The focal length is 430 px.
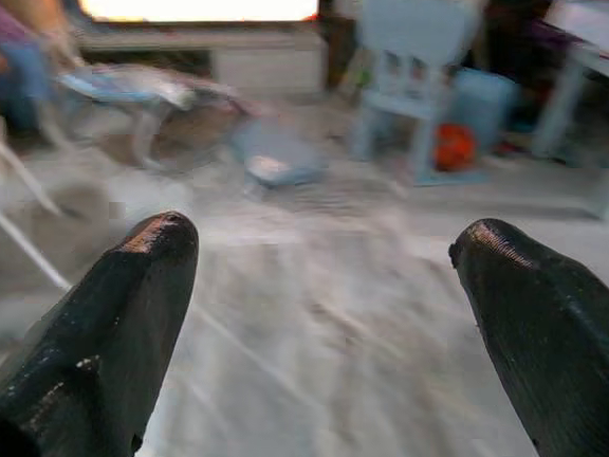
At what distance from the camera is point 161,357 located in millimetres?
78

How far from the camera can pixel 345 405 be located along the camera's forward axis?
0.936 metres

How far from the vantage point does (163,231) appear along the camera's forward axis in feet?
0.263

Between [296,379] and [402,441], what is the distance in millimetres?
252

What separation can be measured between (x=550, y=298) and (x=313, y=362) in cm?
98.5

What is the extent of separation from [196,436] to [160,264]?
923mm

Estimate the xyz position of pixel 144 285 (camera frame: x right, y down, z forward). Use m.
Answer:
(-0.027, 0.009, 0.071)

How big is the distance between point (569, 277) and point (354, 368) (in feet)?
3.233

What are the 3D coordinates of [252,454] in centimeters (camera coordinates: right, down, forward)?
(-10.4, 44.6, 85.8)

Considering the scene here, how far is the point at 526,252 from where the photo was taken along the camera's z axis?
8.2 centimetres

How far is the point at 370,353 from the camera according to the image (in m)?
1.035

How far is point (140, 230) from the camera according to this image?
97 mm

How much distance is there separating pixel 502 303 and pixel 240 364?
97.9 cm

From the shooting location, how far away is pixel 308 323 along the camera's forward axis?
109.7 cm

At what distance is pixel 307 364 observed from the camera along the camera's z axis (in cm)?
100.6

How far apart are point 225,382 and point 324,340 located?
0.832 feet

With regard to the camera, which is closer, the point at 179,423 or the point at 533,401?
the point at 533,401

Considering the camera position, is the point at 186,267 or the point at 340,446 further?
the point at 340,446

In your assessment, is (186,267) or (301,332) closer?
(186,267)

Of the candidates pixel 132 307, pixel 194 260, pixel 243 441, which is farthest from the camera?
pixel 243 441

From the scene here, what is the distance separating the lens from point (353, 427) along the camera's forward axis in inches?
35.58

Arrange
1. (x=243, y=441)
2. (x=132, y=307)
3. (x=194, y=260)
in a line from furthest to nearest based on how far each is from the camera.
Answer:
(x=243, y=441) → (x=194, y=260) → (x=132, y=307)

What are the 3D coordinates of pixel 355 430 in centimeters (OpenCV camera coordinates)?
(10.5, 41.6, 90.0)
